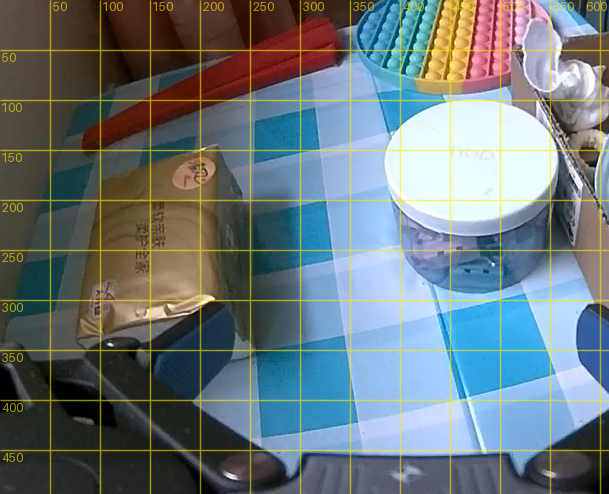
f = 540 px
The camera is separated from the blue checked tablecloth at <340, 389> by 10.9 inches.
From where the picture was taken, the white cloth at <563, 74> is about 11.3 inches away.
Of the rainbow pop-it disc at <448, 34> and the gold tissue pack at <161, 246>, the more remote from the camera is the rainbow pop-it disc.
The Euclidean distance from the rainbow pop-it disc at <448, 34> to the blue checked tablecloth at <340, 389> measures 13.4 inches.
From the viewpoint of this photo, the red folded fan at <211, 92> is 18.7 inches away.
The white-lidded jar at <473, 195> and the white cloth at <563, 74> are 4.6 inches apart.
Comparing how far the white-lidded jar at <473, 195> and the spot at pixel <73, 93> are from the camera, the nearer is the white-lidded jar at <473, 195>.
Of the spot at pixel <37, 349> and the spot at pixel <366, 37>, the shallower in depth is the spot at pixel <37, 349>.
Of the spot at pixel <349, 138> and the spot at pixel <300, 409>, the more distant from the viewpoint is the spot at pixel <349, 138>.
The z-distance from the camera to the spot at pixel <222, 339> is 5.0 inches.
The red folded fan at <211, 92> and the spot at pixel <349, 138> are 6.0 inches apart.
